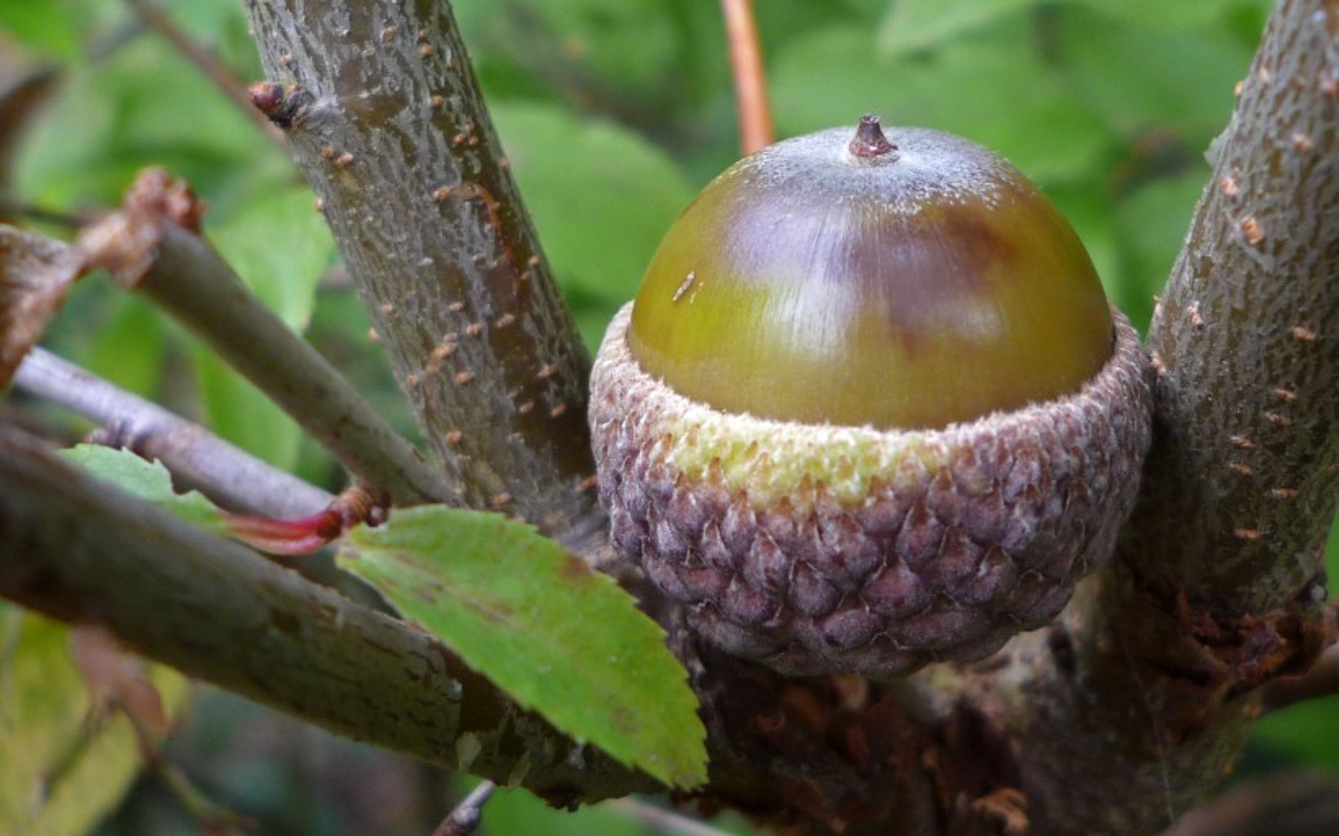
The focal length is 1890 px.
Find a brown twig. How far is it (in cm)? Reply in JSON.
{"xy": [253, 337], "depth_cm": 7.0}
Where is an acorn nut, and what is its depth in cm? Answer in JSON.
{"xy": [871, 405], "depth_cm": 8.2}
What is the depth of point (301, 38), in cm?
8.9
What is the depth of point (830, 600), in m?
0.08
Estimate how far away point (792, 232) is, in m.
0.09
